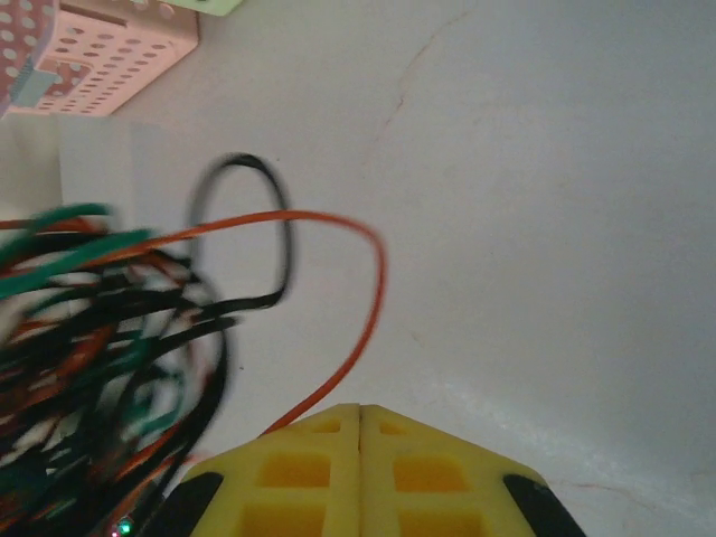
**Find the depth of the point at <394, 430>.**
7.9 centimetres.

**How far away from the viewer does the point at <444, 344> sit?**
17.7 centimetres.

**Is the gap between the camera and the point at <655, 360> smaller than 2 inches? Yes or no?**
No.

